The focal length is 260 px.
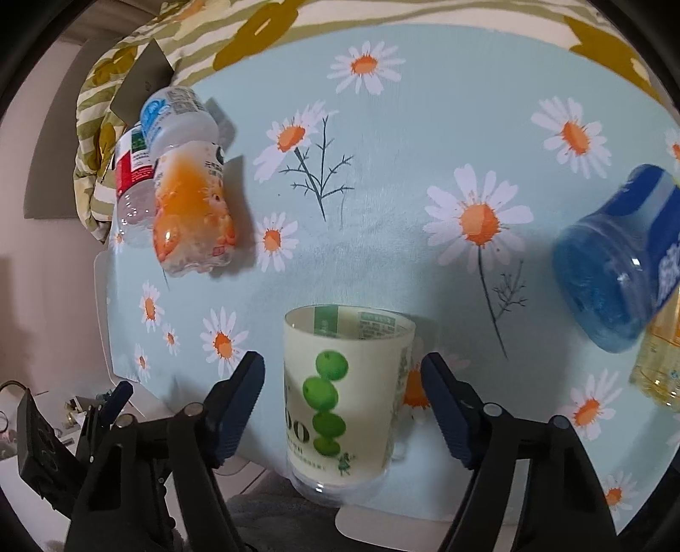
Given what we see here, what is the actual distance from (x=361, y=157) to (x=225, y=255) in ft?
0.348

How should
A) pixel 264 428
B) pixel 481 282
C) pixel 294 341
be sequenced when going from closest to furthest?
pixel 294 341 → pixel 481 282 → pixel 264 428

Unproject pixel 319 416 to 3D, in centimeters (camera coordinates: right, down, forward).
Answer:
(-0.9, 5.3, 10.0)

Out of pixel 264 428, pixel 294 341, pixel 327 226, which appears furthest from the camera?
pixel 264 428

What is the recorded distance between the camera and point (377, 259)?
0.147 m

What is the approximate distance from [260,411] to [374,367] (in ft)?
0.481

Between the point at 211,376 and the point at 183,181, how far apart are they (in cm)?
17.2

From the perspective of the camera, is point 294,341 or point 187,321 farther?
point 187,321

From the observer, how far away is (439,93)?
11.7cm

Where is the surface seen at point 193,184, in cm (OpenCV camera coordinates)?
(-9.4, -6.7, 13.7)

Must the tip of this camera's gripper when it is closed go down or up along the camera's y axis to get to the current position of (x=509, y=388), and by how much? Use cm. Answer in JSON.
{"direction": "down", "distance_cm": 2.3}

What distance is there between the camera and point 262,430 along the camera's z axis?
198mm

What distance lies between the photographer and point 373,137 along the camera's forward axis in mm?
137

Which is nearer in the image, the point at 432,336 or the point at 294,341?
the point at 294,341

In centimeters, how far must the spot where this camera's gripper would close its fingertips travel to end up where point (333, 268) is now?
5.6

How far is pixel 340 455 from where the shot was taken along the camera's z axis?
10.2 centimetres

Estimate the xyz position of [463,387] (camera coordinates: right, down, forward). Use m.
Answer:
(0.045, 0.036, 0.084)

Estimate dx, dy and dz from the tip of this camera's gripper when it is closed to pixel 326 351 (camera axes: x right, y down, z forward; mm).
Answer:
(-7, -13, -34)

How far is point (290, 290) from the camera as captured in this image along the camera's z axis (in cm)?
16.9

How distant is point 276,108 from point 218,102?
0.260 feet

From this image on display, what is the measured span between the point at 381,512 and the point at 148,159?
373 millimetres

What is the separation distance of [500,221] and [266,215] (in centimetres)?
14.7

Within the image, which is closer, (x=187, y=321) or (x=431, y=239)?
(x=431, y=239)

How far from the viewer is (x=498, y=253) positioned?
0.122 meters

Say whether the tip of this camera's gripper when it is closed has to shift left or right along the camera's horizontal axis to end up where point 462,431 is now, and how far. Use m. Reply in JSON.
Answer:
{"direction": "right", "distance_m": 0.038}

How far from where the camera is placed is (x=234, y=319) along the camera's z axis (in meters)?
0.192

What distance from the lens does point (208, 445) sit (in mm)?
62
